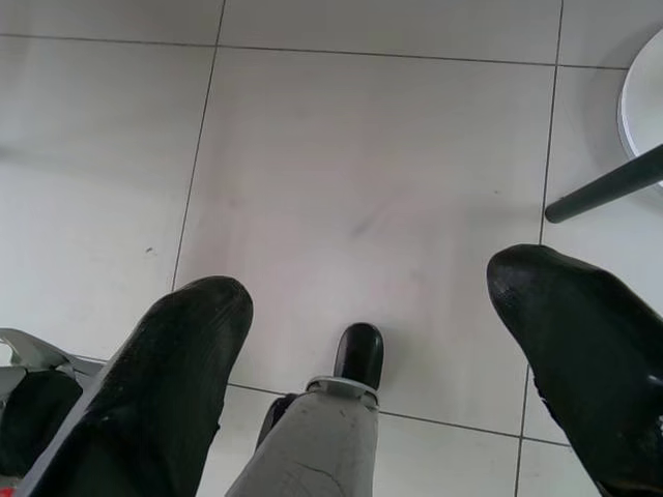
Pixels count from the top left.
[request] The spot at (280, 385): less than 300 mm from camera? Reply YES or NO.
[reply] NO
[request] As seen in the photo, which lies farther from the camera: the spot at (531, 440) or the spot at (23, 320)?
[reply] the spot at (23, 320)
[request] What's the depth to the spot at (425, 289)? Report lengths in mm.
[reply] ~622 mm
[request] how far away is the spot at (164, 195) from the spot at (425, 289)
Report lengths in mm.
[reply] ~456 mm
